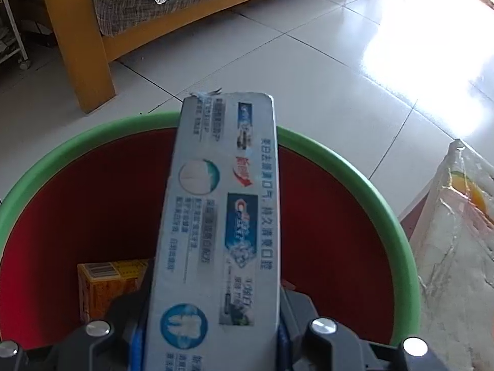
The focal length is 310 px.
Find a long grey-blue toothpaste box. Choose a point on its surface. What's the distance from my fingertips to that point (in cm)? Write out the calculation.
Where the fingertips would meet: at (213, 276), depth ≈ 12.9 cm
Long grey-blue toothpaste box: at (211, 328), depth ≈ 8.2 cm
Ahead = object depth − fingertip depth = 8.2 − 12.9 = -4.7 cm
Right of the fingertips ≈ -0.1 cm
Down from the fingertips ≈ 0.2 cm
Total distance = √(ahead² + right² + down²) = √((-4.7)² + (-0.1)² + 0.2²) = 4.7 cm
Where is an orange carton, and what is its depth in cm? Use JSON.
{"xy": [104, 280], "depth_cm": 21.6}
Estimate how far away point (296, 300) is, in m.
0.093
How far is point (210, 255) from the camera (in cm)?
9.2
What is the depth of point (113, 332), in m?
0.077
